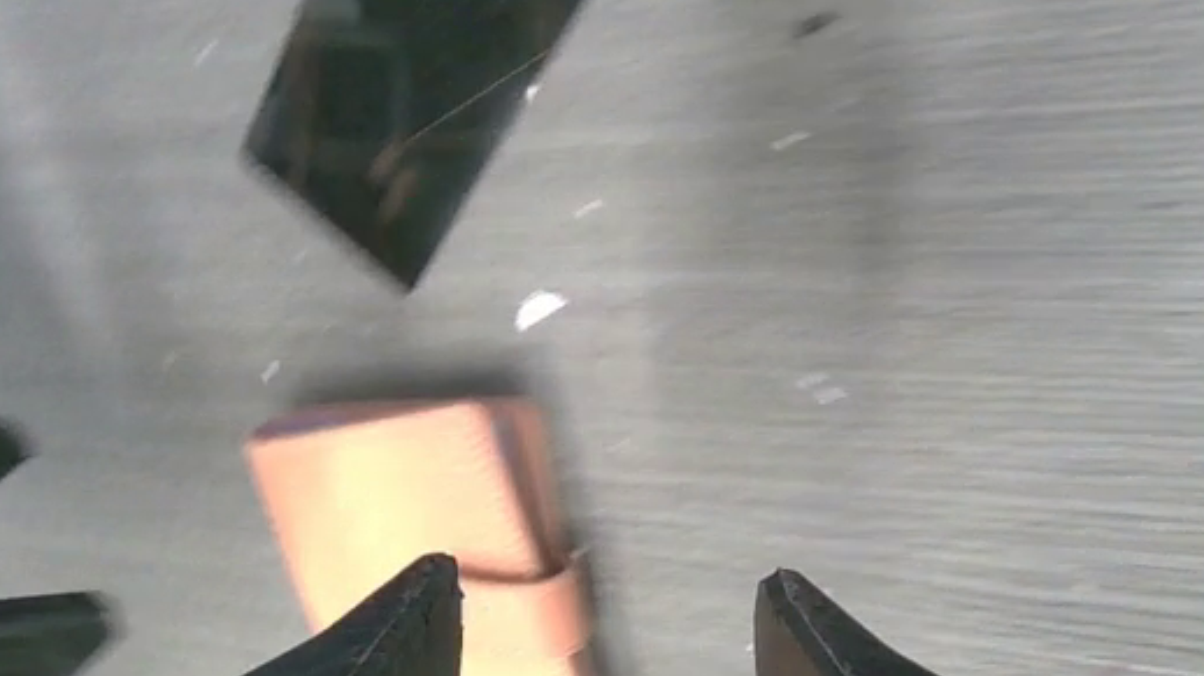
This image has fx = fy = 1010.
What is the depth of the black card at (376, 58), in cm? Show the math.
Actual span ≈ 5.4 cm
Opposite edges: (300, 16), (508, 131)
Apparent span = √((508 - 300)² + (131 - 16)²) = 238 px
Distance = focal length × actual span / apparent span = 1010 × 5.4 / 238 = 22.9 cm
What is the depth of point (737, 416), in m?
0.22
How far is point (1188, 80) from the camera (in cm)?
16.7
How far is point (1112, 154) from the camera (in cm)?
17.6
